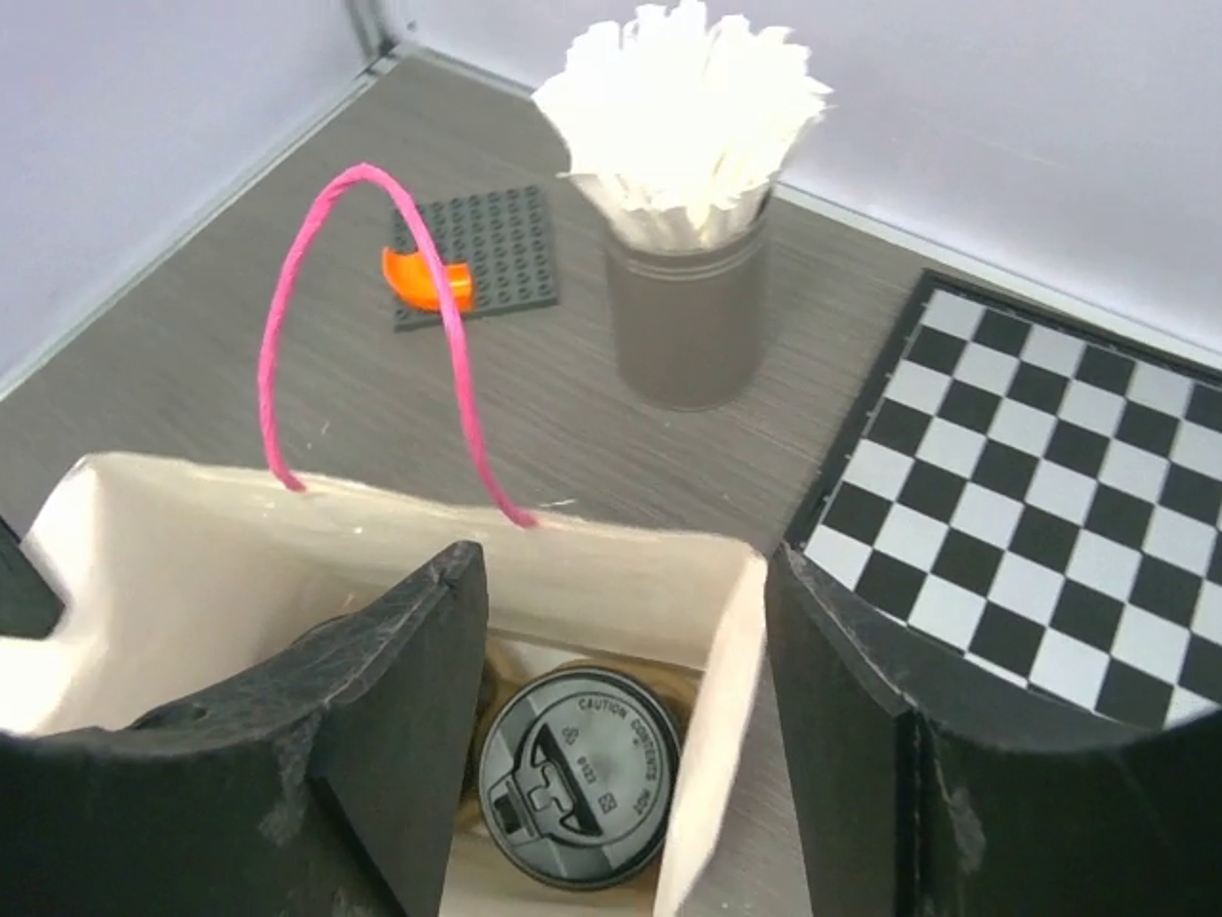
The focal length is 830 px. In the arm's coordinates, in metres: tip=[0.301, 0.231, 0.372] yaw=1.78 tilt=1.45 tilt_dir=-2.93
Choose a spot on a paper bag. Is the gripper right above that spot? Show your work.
Paper bag: pixel (203, 562)
Where the gripper would land: (677, 852)
Error right in the image ≈ -0.175 m
Error up in the image ≈ 0.077 m
Image right, in the arm's axes = (cos(yaw), sin(yaw)) = (cos(1.78), sin(1.78)) = (-0.208, 0.978)
Image up, in the arm's axes = (-sin(yaw), cos(yaw)) = (-0.978, -0.208)
Move = error right × image right + error up × image up = -0.175 × (-0.208, 0.978) + 0.077 × (-0.978, -0.208) = (-0.039, -0.187) m
New position = tip + move = (0.301, 0.231) + (-0.039, -0.187) = (0.262, 0.044) m
Length of the move = √((-0.039)² + (-0.187)²) = 0.191 m
Lined up (within 0.02 m)? 0.191 ≥ 0.02, so no
